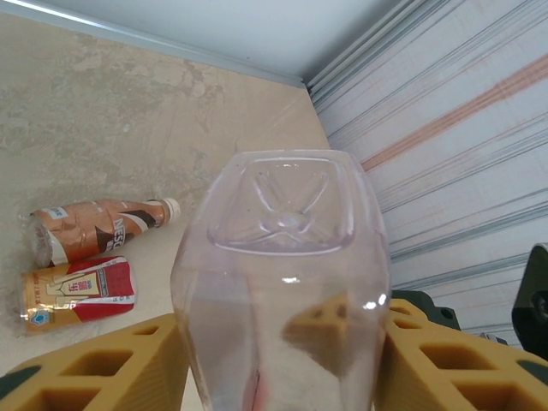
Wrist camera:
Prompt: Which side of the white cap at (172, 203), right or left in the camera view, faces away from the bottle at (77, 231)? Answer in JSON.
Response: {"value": "right"}

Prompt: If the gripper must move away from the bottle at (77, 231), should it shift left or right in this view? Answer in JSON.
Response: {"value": "right"}

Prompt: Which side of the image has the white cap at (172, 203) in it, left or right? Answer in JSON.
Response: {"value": "left"}

